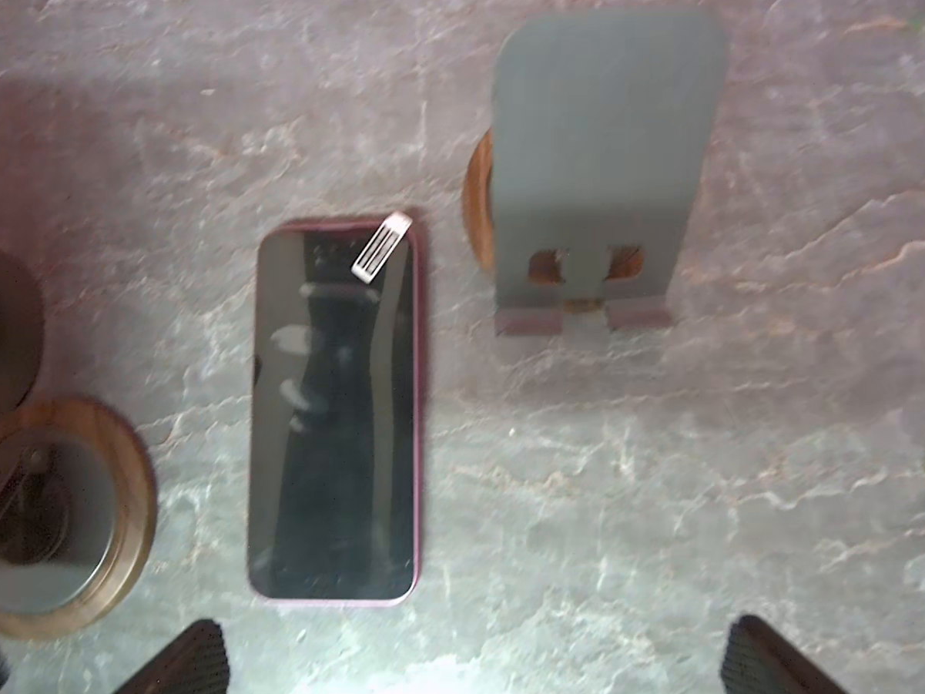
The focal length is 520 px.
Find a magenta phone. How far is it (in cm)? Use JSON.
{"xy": [335, 377], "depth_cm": 21.7}
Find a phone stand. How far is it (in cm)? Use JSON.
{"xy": [587, 162], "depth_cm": 16.7}
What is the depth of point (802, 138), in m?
0.226
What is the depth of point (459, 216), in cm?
23.3
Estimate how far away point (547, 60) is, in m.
0.147
